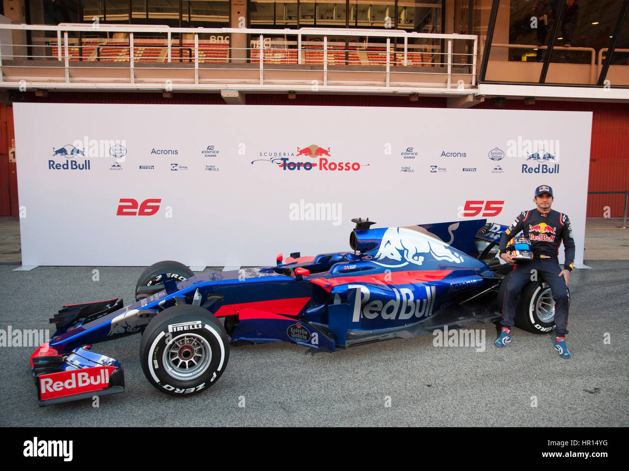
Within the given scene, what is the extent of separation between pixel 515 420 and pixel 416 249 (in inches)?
84.8

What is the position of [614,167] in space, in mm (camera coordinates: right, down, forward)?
(10167, -2311, 15728)

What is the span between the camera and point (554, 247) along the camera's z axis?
4663 mm

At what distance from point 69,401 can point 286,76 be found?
11799mm

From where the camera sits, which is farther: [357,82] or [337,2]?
[337,2]

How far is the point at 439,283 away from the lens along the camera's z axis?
15.6ft

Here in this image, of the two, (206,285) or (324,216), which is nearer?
(206,285)

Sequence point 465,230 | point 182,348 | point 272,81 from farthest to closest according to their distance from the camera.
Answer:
point 272,81, point 465,230, point 182,348

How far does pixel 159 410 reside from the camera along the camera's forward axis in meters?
3.46

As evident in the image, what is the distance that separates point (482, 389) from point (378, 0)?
49.2 ft

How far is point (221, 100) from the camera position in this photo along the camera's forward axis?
14421 millimetres

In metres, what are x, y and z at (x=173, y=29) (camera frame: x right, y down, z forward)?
(-3.79, -5.51, 12.44)

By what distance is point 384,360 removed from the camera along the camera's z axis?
4405mm

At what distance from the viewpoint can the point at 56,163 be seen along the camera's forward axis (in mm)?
8151

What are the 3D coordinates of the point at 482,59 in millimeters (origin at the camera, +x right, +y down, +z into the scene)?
(4720, -4943, 13013)

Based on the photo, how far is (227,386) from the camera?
12.7 ft

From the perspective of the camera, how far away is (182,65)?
13.8 meters

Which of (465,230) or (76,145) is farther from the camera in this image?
(76,145)

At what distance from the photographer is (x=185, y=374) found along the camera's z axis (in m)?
3.68

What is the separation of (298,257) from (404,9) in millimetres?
13609

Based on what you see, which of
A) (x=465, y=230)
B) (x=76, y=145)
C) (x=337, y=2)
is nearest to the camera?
(x=465, y=230)

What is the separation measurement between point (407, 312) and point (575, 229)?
5.65 meters
